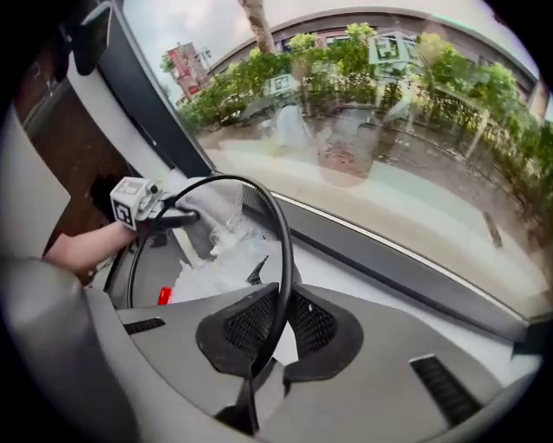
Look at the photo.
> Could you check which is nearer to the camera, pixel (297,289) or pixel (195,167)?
pixel (297,289)
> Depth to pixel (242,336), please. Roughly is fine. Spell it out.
six centimetres
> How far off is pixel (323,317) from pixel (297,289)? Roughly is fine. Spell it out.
three centimetres
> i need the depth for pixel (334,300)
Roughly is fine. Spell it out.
seven centimetres
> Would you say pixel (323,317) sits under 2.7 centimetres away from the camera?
no
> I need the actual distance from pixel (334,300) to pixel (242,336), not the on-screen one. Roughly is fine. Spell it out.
six centimetres
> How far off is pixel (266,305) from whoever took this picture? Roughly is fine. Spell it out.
nine centimetres
